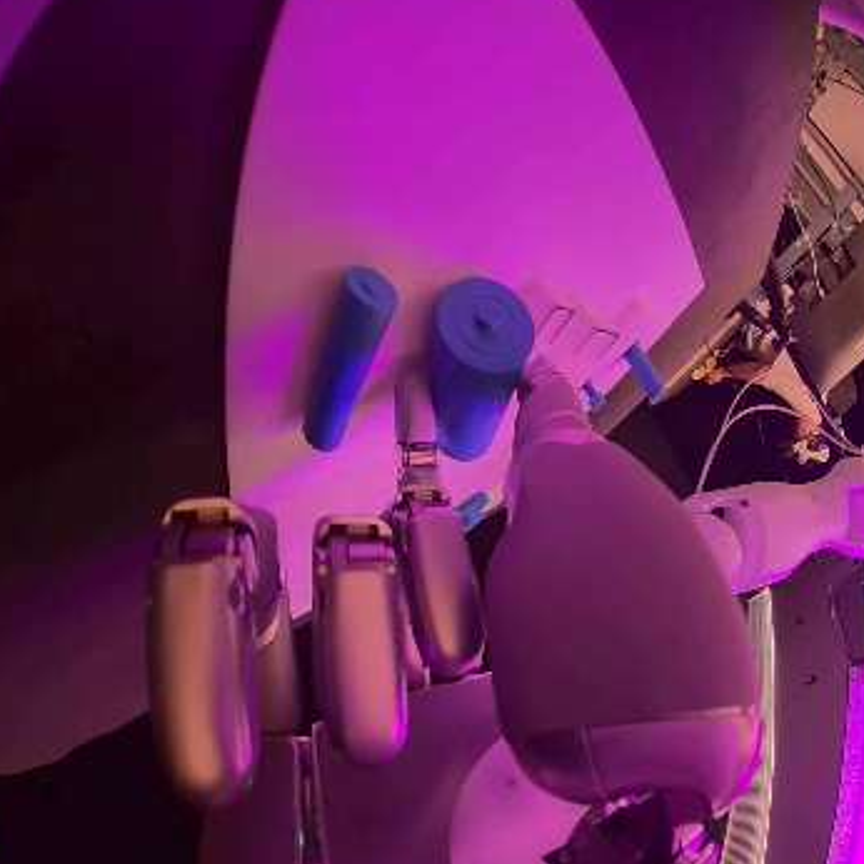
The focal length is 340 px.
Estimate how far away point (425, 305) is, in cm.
10.6
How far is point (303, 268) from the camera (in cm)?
6.8
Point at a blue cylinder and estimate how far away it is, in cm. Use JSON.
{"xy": [365, 308], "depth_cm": 7.3}
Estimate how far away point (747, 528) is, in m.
0.325
